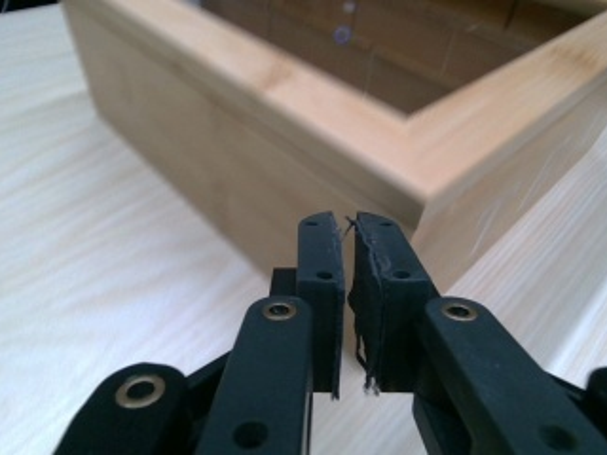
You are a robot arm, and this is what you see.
Between the point at (224, 67) and the point at (391, 300), the one closer to the camera is the point at (391, 300).
The z-distance from the camera to the point at (128, 156) is 24 centimeters.
The camera sees the point at (418, 194) at a depth of 9 centimeters.
From where the picture was taken, the point at (103, 361) is about 15 centimeters away.
